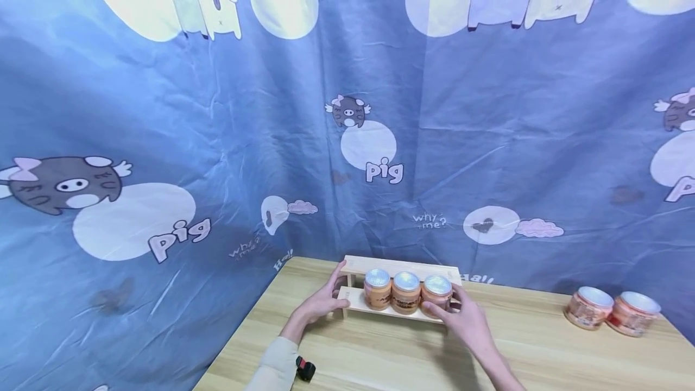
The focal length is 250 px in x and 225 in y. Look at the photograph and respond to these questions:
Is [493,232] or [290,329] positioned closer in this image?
[290,329]

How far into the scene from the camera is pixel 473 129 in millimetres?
535

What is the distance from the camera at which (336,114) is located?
0.594 m

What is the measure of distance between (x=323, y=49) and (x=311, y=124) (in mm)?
172

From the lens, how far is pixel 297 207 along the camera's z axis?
74.8 cm

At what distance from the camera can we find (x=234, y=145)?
516 mm

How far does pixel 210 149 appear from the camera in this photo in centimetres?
42.0

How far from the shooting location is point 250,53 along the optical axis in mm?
515

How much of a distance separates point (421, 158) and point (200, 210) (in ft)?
1.554

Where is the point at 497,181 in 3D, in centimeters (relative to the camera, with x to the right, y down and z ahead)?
(35.4, -3.7, 57.6)

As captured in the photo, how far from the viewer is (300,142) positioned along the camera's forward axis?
621 millimetres

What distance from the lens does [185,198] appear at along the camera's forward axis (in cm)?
38.1

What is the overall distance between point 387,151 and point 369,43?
251mm

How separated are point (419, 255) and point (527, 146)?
41.2 cm

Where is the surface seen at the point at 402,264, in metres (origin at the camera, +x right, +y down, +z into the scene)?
(0.162, 0.206, 0.677)

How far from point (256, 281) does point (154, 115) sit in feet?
1.802

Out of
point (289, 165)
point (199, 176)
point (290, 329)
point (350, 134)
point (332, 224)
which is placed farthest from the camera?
point (332, 224)

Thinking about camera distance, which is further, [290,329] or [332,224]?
[332,224]

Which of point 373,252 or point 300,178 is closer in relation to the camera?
point 300,178

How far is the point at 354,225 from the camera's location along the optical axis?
0.752 meters

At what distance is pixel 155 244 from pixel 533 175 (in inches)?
28.69

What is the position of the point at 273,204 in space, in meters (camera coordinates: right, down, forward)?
(-0.194, 0.028, 0.714)

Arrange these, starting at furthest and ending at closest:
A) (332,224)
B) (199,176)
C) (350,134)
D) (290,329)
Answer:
(332,224) > (350,134) > (290,329) > (199,176)
